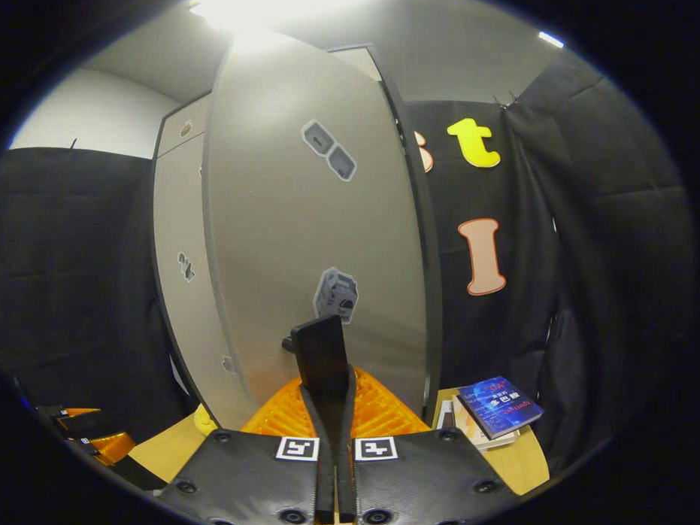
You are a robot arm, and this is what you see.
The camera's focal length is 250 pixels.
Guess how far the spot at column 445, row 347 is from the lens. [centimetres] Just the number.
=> 85.3
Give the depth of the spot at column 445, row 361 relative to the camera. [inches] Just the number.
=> 33.7
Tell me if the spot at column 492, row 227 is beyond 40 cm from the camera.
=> Yep.
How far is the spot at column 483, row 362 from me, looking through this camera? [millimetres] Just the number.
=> 841
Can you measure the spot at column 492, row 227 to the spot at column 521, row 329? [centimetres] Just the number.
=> 49.3
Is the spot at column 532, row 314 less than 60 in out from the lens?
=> Yep.
